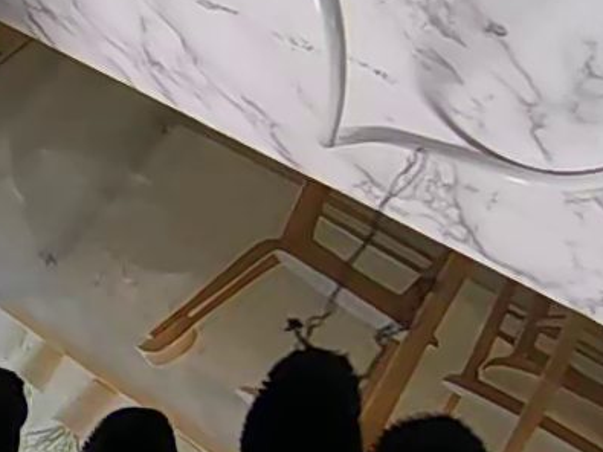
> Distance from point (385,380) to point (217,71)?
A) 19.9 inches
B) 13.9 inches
B) 13.9 inches
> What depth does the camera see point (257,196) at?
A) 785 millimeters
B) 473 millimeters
A) 785 millimeters
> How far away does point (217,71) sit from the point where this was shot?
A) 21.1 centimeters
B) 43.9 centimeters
B) 43.9 centimeters
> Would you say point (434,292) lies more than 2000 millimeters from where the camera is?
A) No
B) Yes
A) No
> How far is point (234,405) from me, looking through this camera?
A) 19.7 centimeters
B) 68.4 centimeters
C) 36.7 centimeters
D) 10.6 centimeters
B) 68.4 centimeters
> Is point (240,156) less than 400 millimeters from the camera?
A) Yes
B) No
B) No
